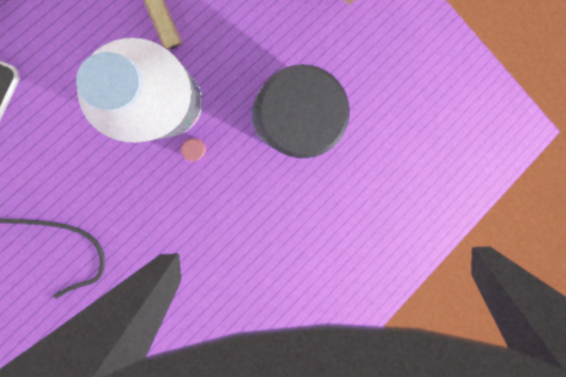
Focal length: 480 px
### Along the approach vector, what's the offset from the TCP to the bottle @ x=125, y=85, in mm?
132

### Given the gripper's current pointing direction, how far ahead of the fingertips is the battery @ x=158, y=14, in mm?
336

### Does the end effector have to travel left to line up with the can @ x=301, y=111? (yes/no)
Yes

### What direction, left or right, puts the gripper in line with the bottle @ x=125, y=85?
left

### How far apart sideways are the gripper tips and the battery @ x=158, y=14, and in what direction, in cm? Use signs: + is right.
-15.0

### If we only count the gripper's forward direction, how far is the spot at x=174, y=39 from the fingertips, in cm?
33.4

